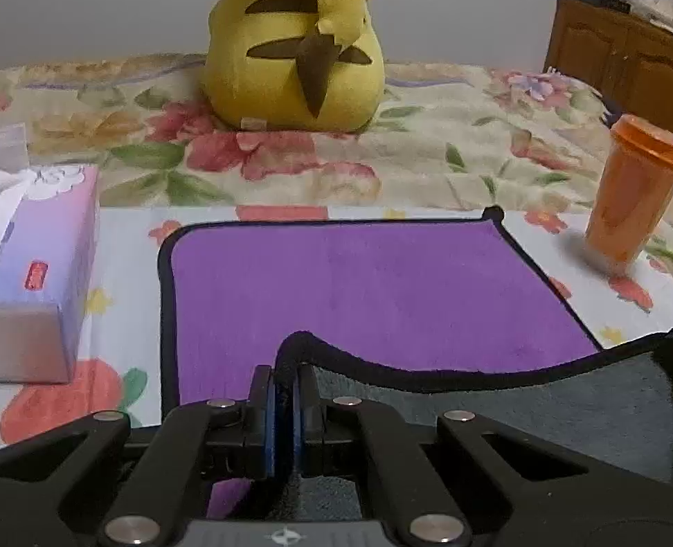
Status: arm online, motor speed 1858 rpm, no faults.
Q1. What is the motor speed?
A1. 1858 rpm

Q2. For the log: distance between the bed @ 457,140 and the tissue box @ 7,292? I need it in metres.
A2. About 0.606 meters.

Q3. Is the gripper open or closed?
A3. Closed, or nearly so

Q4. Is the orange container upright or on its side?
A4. The orange container is upright.

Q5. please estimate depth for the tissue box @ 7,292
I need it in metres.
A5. About 0.208 meters.

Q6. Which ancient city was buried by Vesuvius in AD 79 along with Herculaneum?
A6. Pompeii

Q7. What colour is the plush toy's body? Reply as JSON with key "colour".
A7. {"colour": "yellow"}

